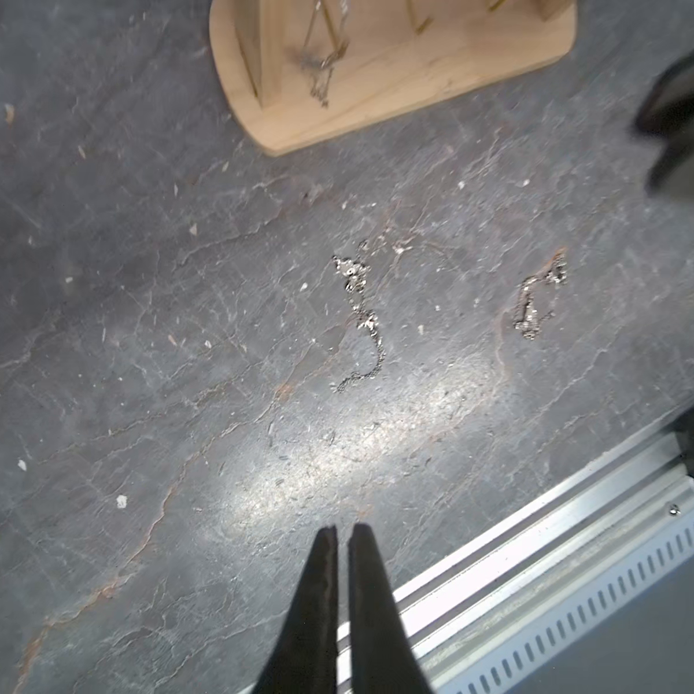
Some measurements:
### How deep is the wooden stand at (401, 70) relative to the fingertips, in the gripper's pointing direction?
About 9.3 inches.

### how do i move the hand so it points straight at the wooden stand, left/right and up/down
Right 1.5 inches, up 4.7 inches.

